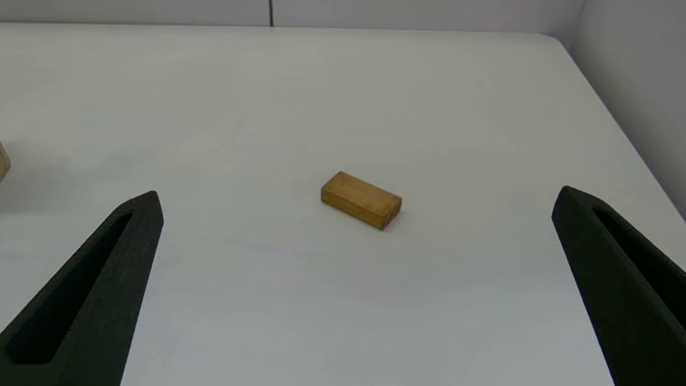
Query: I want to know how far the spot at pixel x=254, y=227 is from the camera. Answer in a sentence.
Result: The spot at pixel x=254, y=227 is at a depth of 0.395 metres.
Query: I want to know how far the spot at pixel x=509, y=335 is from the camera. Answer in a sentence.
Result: The spot at pixel x=509, y=335 is at a depth of 0.330 metres.
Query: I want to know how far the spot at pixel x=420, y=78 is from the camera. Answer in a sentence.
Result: The spot at pixel x=420, y=78 is at a depth of 0.595 metres.
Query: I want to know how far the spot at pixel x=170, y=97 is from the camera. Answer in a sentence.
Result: The spot at pixel x=170, y=97 is at a depth of 0.541 metres.
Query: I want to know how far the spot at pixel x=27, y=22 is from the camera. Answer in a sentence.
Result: The spot at pixel x=27, y=22 is at a depth of 0.674 metres.
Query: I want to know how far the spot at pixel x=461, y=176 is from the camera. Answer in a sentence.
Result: The spot at pixel x=461, y=176 is at a depth of 0.459 metres.
